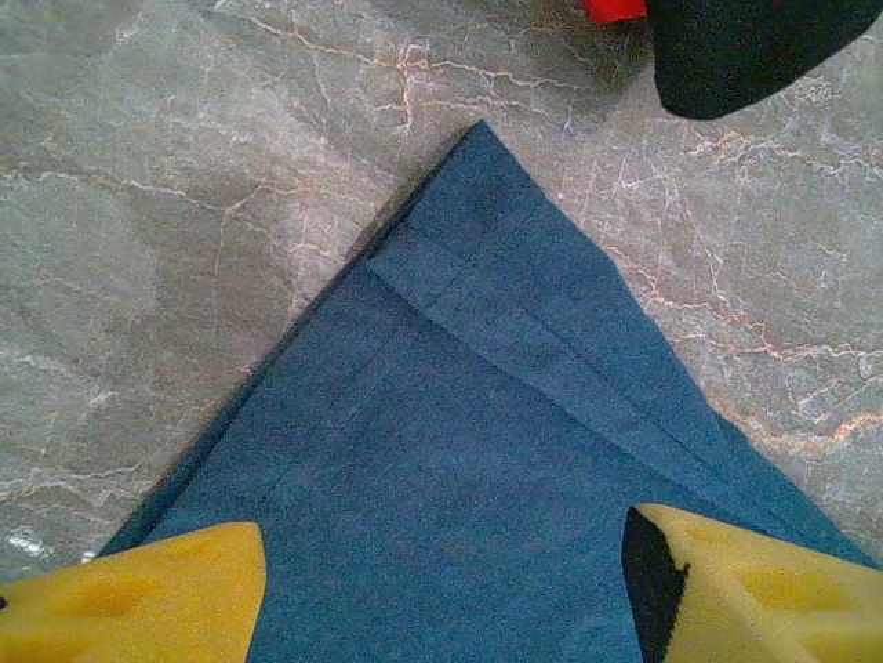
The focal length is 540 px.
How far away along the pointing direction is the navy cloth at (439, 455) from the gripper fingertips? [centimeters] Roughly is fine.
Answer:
6 centimeters forward.
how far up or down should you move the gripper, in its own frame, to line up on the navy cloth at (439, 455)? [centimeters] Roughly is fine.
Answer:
3 centimeters down.
